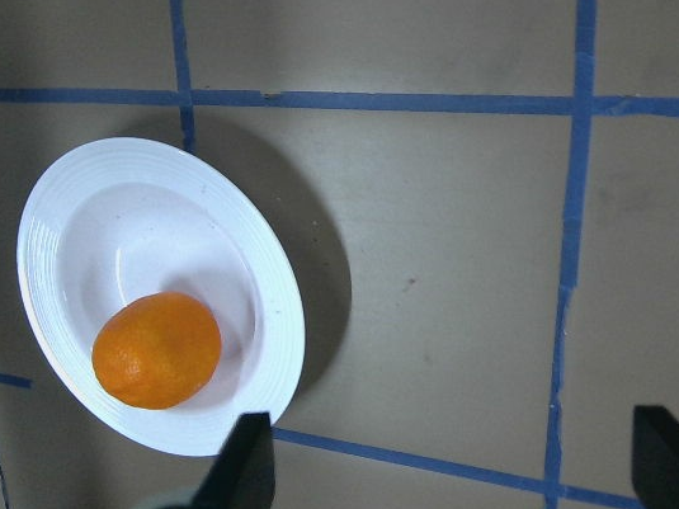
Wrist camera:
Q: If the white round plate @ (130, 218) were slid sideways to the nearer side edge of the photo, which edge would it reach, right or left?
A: Left.
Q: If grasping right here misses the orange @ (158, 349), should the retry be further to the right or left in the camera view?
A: Left.
